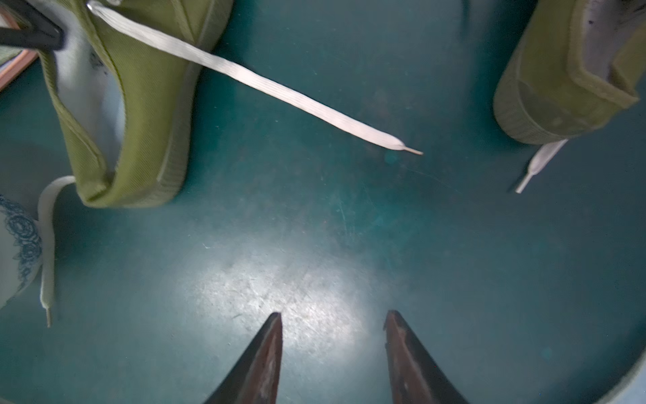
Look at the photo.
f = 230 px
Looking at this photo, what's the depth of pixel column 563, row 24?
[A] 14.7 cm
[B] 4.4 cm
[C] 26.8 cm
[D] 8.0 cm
A
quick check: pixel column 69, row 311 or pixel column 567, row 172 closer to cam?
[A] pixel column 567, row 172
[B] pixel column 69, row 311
A
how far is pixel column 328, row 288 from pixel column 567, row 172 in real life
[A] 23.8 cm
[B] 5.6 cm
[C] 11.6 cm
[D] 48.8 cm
A
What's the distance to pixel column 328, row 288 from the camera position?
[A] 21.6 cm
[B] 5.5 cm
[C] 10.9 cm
A
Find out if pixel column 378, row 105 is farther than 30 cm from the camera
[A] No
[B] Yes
A
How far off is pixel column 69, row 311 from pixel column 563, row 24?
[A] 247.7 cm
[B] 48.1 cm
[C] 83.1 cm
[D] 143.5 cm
B
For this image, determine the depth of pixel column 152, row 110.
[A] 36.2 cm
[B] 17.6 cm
B
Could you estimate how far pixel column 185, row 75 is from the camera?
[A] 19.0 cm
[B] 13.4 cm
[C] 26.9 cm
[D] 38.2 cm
A
